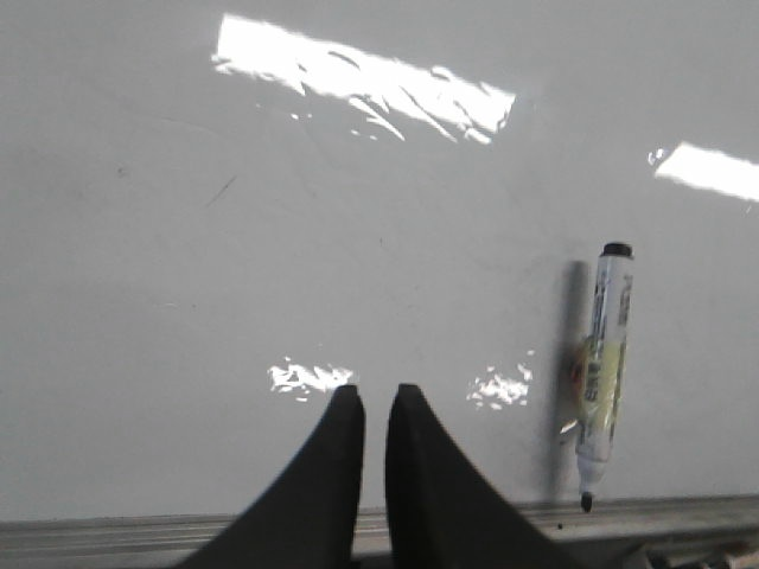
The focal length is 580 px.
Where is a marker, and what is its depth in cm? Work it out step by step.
Position in the image: (607, 343)
Endpoints: (587, 511), (617, 243)
Apparent size = sqrt((617 - 587)^2 + (511 - 243)^2) = 270 px
Real size ≈ 12.8 cm
Depth = focal length * real size / apparent size = 580 * 12.8 / 270 = 27.5 cm
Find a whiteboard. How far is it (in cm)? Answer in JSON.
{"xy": [269, 202], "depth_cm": 23.1}
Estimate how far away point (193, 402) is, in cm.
21.7
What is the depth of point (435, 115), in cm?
26.6
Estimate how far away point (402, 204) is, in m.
0.257
